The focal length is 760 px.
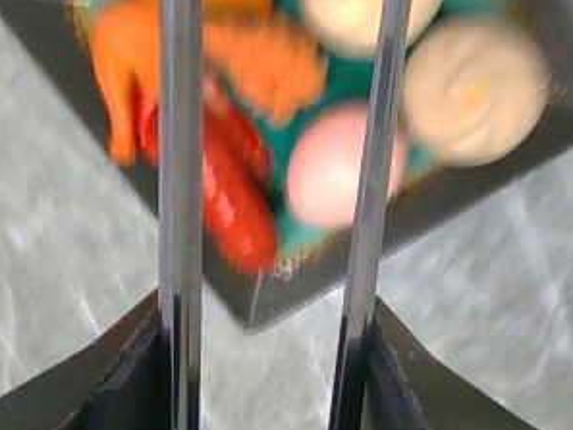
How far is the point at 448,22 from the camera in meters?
0.323

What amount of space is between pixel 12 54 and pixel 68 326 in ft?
0.485

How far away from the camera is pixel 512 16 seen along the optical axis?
320 millimetres

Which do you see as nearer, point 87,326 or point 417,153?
point 417,153

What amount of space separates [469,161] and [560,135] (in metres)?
0.045

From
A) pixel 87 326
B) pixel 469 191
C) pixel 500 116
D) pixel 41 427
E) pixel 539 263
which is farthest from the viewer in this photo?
pixel 87 326

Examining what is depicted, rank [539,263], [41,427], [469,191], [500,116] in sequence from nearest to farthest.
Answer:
1. [41,427]
2. [500,116]
3. [469,191]
4. [539,263]

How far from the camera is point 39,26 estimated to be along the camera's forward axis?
33.2 cm

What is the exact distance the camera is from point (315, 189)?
0.323 metres

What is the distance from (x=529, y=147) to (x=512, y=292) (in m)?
0.085

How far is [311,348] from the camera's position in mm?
406

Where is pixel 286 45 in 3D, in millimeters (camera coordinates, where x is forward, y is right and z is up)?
(310, 0, 69)

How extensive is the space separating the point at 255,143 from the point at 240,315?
8.7cm

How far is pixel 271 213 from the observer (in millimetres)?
366

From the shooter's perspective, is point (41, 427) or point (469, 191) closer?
point (41, 427)

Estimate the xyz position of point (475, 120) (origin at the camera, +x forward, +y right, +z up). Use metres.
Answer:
(0.304, 0.077, 0.038)

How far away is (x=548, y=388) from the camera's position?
1.316 feet

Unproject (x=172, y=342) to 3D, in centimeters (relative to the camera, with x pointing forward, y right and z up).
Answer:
(12.4, -1.9, -2.1)

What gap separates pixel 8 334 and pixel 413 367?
364 mm

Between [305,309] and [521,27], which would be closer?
[521,27]

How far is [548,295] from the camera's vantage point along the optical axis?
38.3 centimetres

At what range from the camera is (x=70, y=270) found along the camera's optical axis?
0.403 m

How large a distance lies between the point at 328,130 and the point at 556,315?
0.164 m
